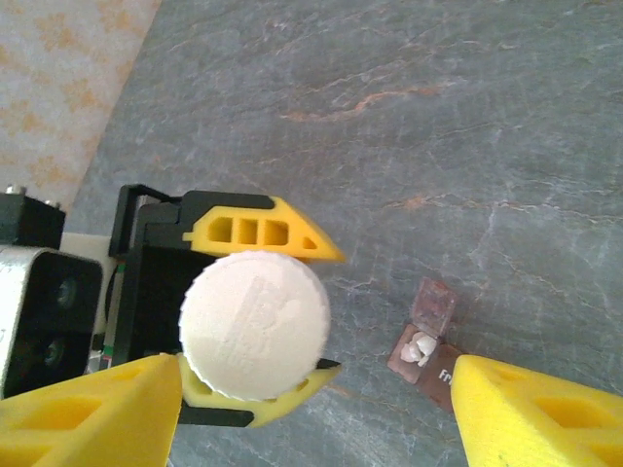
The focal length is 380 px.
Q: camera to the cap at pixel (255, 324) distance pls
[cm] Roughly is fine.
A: 10
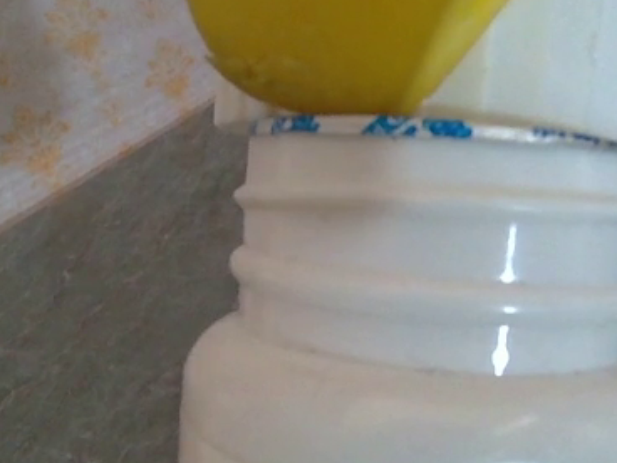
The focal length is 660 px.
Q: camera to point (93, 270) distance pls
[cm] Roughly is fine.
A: 43
